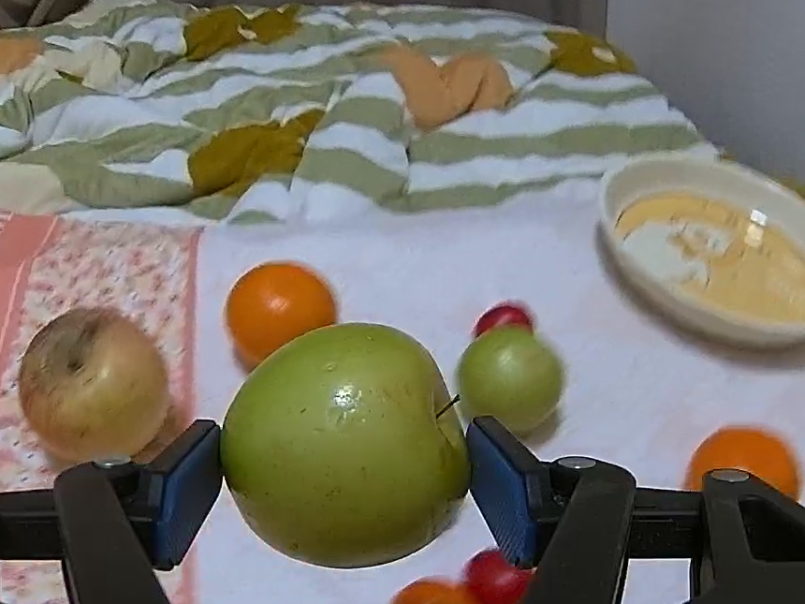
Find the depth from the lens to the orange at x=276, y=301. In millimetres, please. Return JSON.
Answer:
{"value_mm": 345}
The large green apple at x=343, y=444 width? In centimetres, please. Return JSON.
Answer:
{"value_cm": 5}
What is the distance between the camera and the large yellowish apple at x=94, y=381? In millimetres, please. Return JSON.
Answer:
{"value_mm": 283}
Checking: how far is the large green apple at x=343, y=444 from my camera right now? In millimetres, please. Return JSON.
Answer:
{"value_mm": 128}
